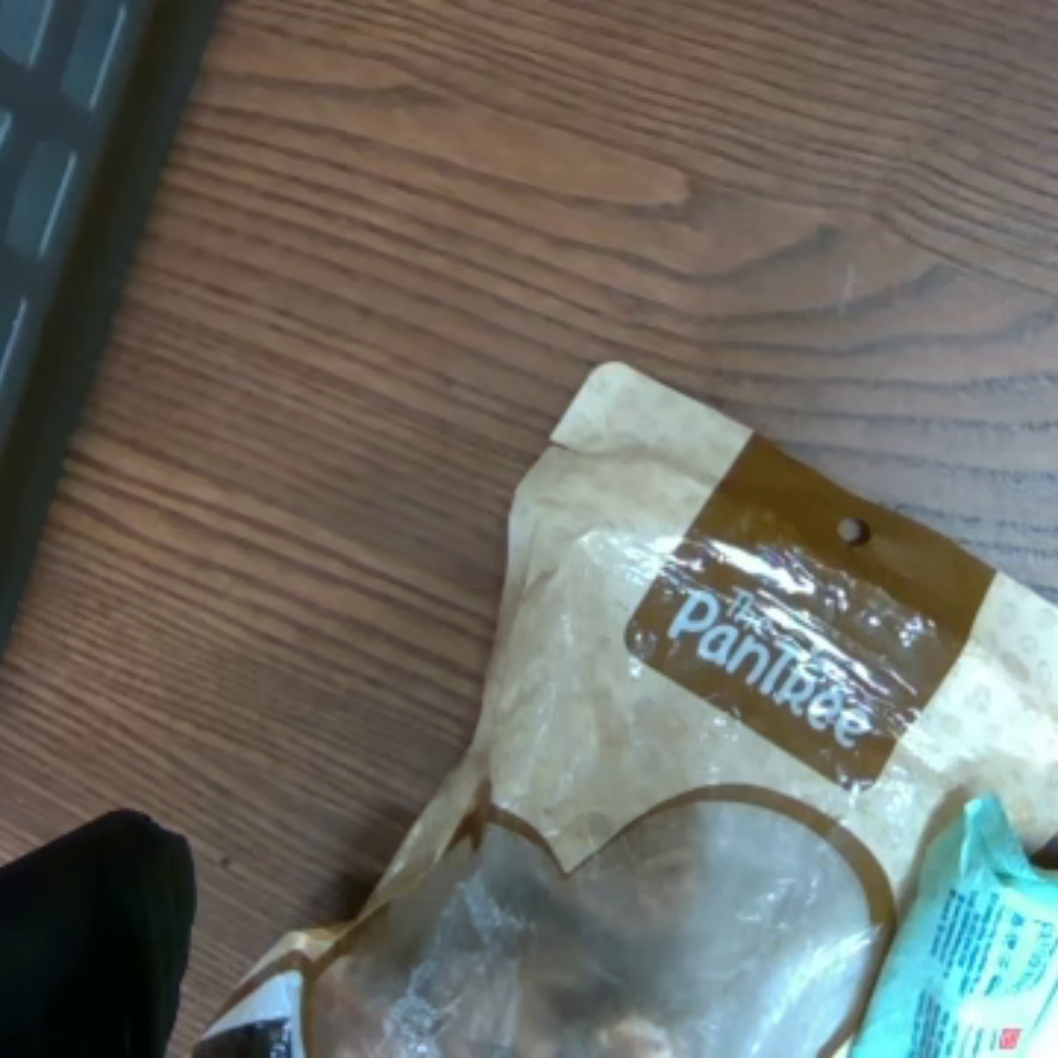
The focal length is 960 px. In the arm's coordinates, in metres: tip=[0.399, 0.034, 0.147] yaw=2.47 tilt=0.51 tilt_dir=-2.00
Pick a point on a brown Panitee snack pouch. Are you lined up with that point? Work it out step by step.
Brown Panitee snack pouch: pixel (783, 677)
Going straight down, the gripper lands at: (698, 699)
Offset right in the picture ≈ 0.020 m
Offset up in the picture ≈ 0.006 m
Picture right, in the arm's axes = (cos(yaw), sin(yaw)) = (cos(2.47), sin(2.47)) = (-0.783, 0.622)
Picture up, in the arm's axes = (-sin(yaw), cos(yaw)) = (-0.622, -0.783)
Move = offset right × picture right + offset up × picture up = 0.020 × (-0.783, 0.622) + 0.006 × (-0.622, -0.783) = (-0.019, 0.008) m
New position = tip + move = (0.399, 0.034) + (-0.019, 0.008) = (0.380, 0.042) m
Distance to move = √((-0.019)² + 0.008²) = 0.021 m
Lined up (within 0.02 m)? 0.021 ≥ 0.02, so no
